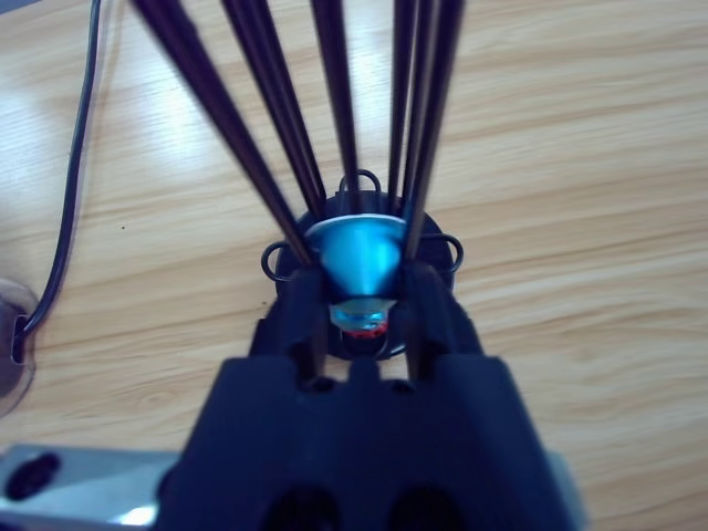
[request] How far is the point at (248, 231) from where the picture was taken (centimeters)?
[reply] 22.4
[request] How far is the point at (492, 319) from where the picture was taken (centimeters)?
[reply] 19.8
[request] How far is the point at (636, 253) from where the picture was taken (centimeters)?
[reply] 20.4
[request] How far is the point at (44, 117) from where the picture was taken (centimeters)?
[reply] 26.4
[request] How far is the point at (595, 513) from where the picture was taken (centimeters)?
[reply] 16.7
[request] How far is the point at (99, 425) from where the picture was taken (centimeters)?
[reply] 19.2
